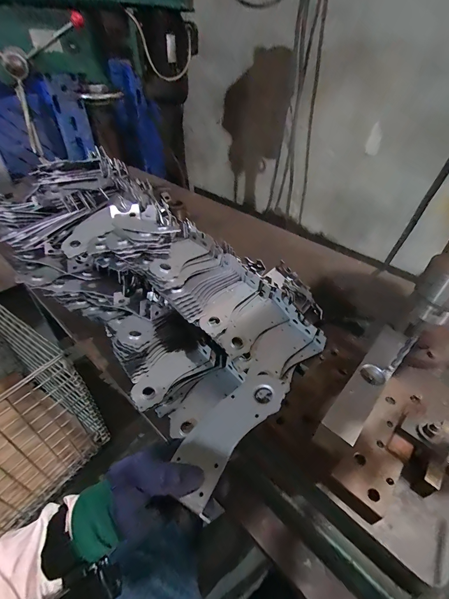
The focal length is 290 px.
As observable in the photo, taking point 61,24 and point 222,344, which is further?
point 61,24

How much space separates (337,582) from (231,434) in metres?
0.25

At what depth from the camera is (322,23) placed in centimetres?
102.0

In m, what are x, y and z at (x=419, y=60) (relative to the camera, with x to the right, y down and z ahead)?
(0.651, -0.799, 0.959)

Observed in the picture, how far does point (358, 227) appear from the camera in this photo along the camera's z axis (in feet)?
4.32

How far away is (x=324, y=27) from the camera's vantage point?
1.03 m

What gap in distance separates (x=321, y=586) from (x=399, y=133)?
135.7 centimetres

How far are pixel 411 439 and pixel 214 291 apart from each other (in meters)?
0.41

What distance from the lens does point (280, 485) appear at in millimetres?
419

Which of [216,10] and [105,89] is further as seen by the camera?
[216,10]

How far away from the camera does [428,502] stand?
0.38 meters

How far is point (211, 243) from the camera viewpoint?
2.107ft

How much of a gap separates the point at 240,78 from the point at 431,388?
1495mm

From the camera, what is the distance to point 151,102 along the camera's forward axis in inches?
42.73

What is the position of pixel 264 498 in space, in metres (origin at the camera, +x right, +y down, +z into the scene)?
(0.058, 0.287, 0.415)

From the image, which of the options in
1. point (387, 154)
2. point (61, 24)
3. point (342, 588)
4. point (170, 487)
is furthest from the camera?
point (387, 154)

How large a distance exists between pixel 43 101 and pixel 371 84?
1215 mm

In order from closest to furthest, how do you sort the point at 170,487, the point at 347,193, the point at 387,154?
the point at 170,487, the point at 387,154, the point at 347,193

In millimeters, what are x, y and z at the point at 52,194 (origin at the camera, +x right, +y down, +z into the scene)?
(-440, -269, 735)

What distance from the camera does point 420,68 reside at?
0.97 m

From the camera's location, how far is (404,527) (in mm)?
361

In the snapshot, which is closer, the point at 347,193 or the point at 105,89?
the point at 105,89

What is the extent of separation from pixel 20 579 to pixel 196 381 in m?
0.35
